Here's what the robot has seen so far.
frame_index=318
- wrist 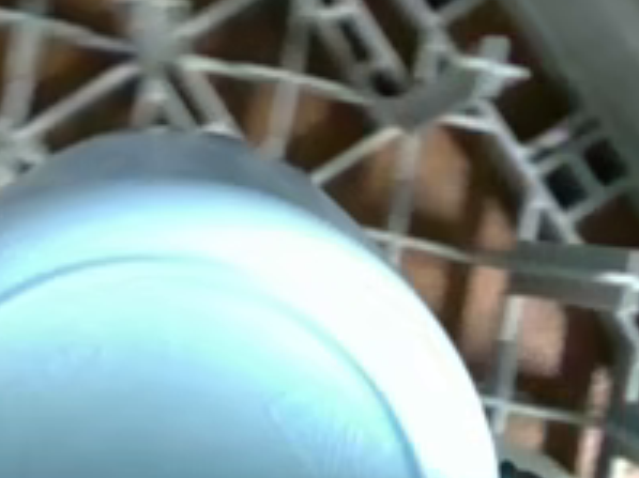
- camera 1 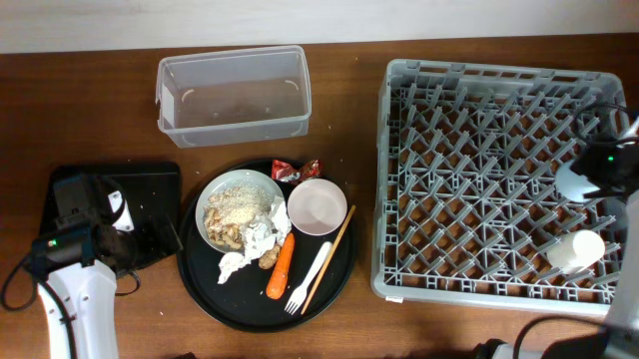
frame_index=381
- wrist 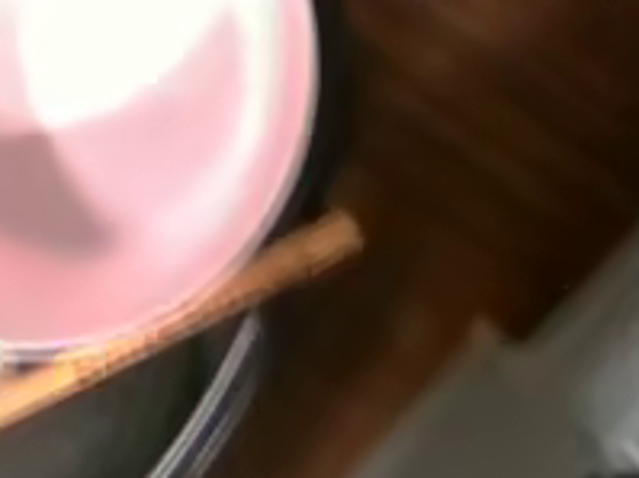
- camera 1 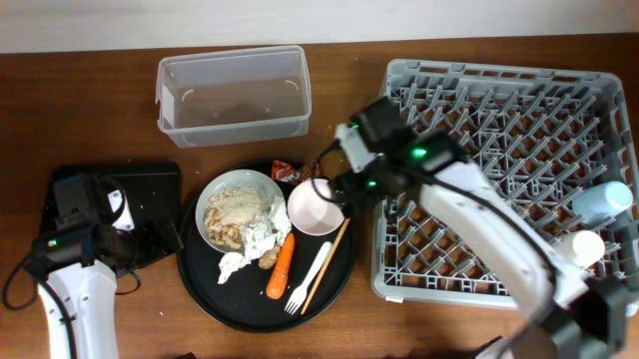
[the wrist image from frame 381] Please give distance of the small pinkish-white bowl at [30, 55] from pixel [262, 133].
64 millimetres or so.
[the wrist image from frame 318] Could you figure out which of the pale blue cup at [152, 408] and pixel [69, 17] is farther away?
The more distant is pixel [69, 17].
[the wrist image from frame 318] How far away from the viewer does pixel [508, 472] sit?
It's roughly 96 millimetres from the lens.
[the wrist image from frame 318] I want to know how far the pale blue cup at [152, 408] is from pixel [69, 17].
My estimate is 237 millimetres.
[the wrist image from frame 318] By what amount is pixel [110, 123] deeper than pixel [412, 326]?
Something like 210 millimetres.
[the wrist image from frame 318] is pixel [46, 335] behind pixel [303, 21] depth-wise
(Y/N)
N.
